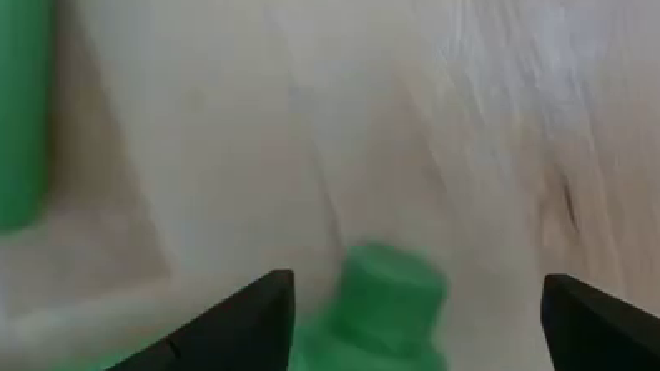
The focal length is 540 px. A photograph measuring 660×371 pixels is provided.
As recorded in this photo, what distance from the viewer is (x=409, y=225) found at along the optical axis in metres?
0.13

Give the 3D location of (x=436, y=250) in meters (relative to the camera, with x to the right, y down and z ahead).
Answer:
(0.025, 0.015, 0.127)

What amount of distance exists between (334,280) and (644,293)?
0.242 ft

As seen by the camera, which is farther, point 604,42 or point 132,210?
point 132,210

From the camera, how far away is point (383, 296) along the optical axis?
4.46 inches

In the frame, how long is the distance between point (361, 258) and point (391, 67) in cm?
4.4

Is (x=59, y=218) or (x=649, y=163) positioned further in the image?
(x=59, y=218)

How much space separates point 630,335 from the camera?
2.89 inches

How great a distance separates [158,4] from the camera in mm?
128

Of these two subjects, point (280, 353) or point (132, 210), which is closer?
point (280, 353)

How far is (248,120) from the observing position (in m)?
0.13

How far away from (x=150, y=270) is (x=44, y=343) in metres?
0.04

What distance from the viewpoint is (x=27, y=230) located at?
0.463ft

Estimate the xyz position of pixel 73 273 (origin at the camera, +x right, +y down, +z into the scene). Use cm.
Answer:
(-6.5, 2.2, 14.1)

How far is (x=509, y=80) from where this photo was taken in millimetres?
119

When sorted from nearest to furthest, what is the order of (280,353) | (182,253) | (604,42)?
1. (280,353)
2. (604,42)
3. (182,253)

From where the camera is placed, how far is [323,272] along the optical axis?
0.432 feet

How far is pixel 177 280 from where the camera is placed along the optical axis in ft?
0.45

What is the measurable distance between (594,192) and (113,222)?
0.12 meters

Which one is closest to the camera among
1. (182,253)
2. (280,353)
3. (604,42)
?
(280,353)

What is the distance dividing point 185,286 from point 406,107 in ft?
0.23

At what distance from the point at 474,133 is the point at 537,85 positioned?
17 mm

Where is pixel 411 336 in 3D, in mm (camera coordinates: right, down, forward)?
(17, 32, 113)
